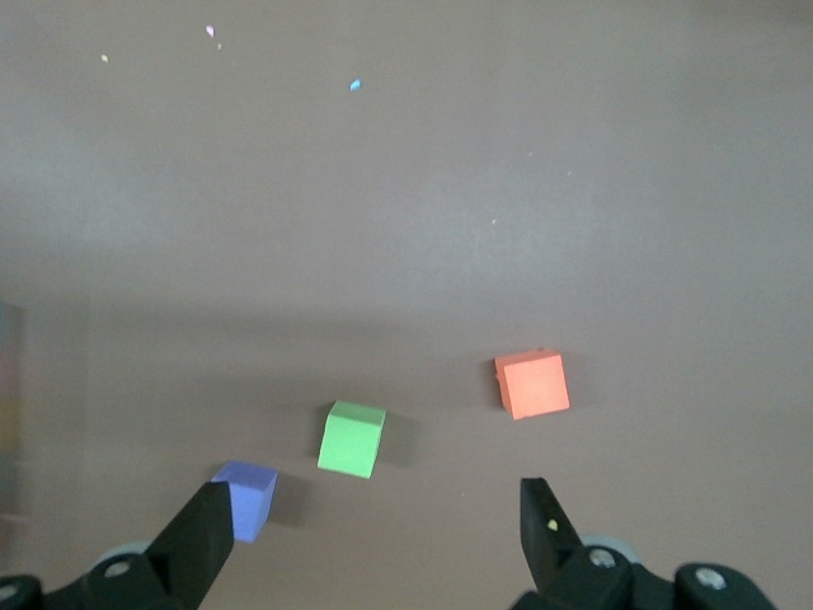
1. Would a move to the left bring the gripper in line with the blue block @ <249, 482>?
Yes.
2. From the wrist camera, does the orange cube @ <529, 375> show up left or right of the gripper? Reply in plain English.
From what I can see, right.
3. Determine whether the green cube @ <348, 451> is positioned to the right of the gripper in the frame.
No.
4. Along the gripper's forward direction, how far do the fingertips have left to the orange cube @ <529, 375>? Report lengths in cm. Reply in plain English.
34.9cm or so.
